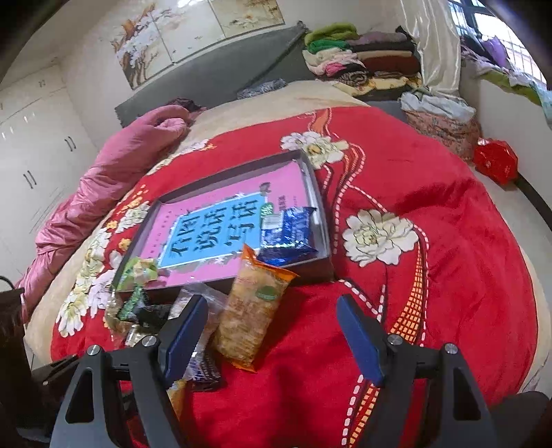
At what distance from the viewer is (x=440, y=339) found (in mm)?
119

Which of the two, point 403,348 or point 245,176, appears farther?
point 245,176

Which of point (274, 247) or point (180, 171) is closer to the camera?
point (274, 247)

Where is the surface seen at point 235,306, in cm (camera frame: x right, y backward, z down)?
(-3.0, -15.8, 5.1)

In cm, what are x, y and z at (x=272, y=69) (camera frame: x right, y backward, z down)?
(-0.7, -145.5, -156.1)

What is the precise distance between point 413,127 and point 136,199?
155.5 cm

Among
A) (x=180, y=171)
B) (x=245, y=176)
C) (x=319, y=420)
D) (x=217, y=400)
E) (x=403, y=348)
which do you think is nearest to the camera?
(x=403, y=348)

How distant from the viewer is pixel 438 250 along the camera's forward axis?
0.525 feet

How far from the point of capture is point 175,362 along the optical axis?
0.068 metres

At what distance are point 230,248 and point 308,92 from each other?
1042mm

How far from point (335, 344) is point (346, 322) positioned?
6.0 centimetres

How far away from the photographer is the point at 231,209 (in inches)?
12.24

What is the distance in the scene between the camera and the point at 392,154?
267 mm

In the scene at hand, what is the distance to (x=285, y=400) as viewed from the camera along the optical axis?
131mm

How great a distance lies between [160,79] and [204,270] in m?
2.382

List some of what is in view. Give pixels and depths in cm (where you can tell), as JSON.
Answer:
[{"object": "pink quilt", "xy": [114, 179], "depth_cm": 64.0}, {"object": "red flowered blanket", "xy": [431, 214], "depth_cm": 20.0}, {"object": "blue packet", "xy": [288, 233], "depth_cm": 20.6}, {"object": "shallow dark tray", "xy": [316, 197]}, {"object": "green packet", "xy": [140, 272], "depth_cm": 24.4}, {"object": "orange cracker pack", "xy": [254, 308], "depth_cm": 15.5}]

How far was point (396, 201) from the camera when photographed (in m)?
0.222

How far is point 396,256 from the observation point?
176 millimetres
